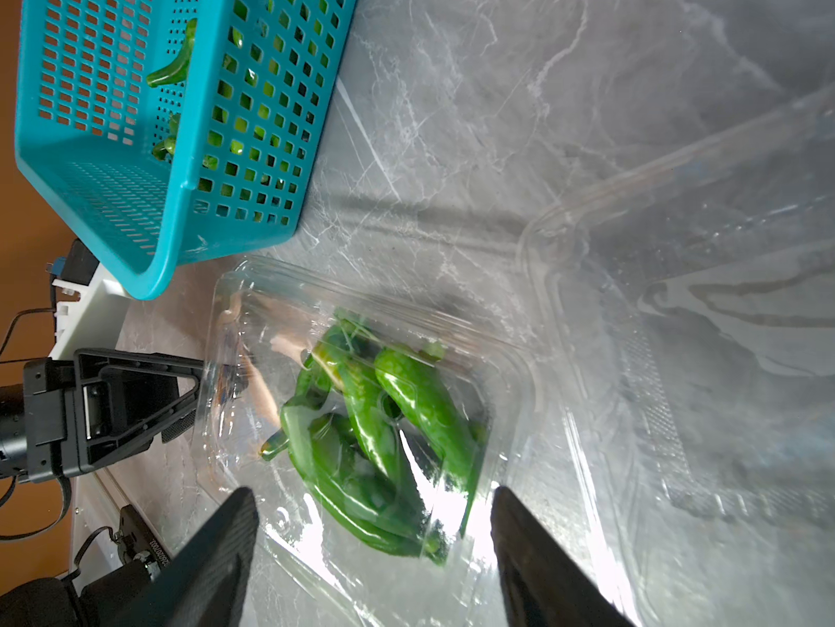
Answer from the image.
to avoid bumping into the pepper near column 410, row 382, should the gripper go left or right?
left
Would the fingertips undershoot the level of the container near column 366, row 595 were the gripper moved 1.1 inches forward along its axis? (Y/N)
Y
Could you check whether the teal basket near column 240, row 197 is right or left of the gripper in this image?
left
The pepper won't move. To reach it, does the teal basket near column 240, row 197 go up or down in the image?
down
